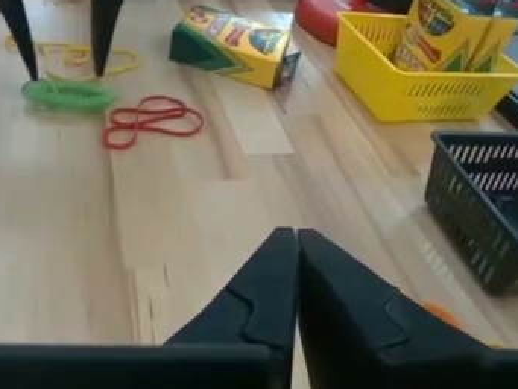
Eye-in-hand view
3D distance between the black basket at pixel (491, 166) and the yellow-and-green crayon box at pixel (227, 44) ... 23 cm
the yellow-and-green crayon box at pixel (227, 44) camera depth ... 43 cm
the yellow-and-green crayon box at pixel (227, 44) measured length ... 12 cm
